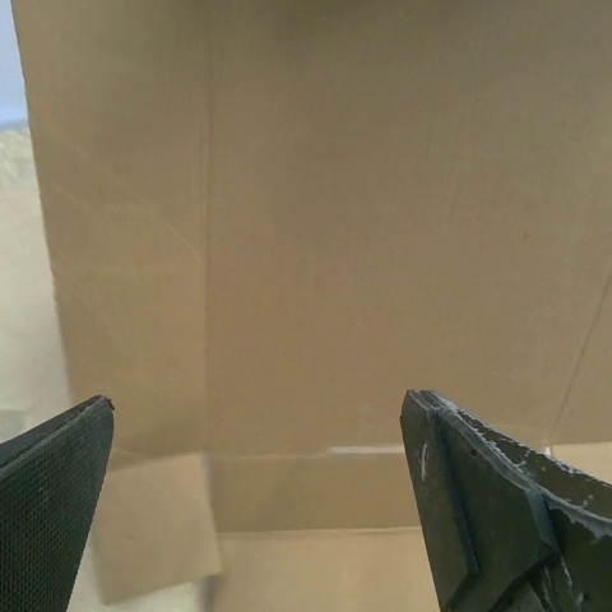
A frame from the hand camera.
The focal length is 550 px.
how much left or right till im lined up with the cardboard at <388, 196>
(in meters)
Right by 0.045 m
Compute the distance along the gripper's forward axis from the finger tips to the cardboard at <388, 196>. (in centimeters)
9.5 cm
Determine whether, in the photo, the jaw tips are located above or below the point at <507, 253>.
Below
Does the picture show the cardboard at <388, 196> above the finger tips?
Yes
